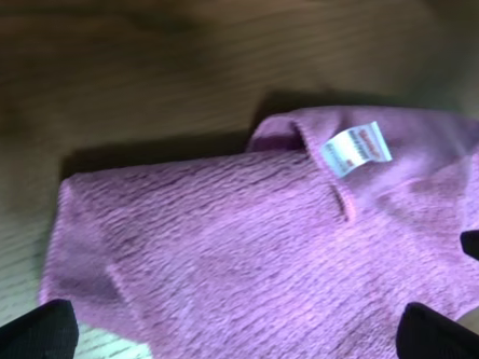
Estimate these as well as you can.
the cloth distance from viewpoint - 17.9 centimetres.
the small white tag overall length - 2.9 centimetres.
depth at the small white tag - 17.7 centimetres.
